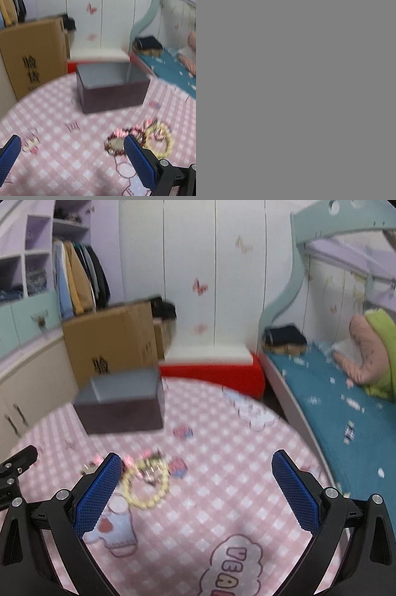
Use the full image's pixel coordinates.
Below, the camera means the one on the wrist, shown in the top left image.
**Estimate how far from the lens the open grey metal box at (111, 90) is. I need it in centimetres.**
Somewhere near 23.5 cm.

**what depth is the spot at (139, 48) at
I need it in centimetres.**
It's 134.6 cm away.

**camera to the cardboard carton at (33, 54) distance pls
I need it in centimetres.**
75.7 cm from the camera.

